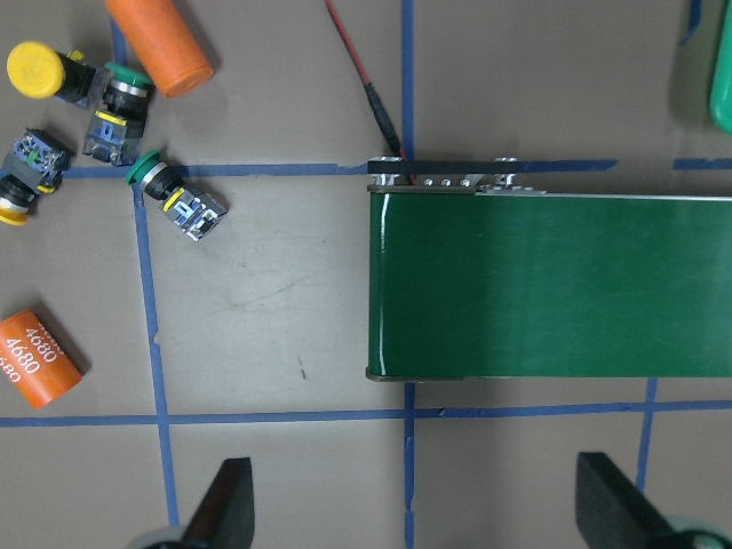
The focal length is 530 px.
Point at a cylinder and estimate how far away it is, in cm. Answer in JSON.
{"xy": [153, 28], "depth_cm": 40.3}
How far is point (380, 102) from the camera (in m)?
0.45
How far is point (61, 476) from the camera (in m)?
0.53
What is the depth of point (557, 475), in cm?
54.5
